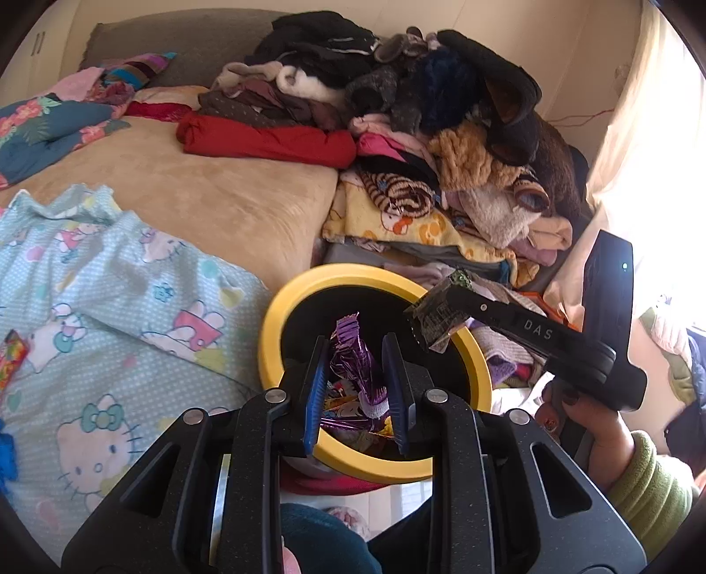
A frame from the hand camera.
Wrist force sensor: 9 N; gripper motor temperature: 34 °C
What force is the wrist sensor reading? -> 9 N
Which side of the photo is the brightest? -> The right side
Can you estimate how far the crumpled purple foil wrapper at (353, 353) is from the spot at (145, 400)? A rough figure will do. Write numbers in words. -> eight inches
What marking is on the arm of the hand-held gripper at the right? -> It has the letters "DAS" on it in a light colour.
Compare the crumpled purple foil wrapper at (353, 353) with the spot at (435, 316): which one is closer to the camera? -> the crumpled purple foil wrapper
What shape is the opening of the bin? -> The bin's opening is round.
Please give distance of the spot at (435, 316) from the yellow-rimmed black bin at (274, 322). A rough figure will do. Write numbers in words. -> six inches
How far does the yellow-rimmed black bin at (274, 322) lie from the point of view of this shot? A rough figure will do. Write numbers in words. -> ten inches
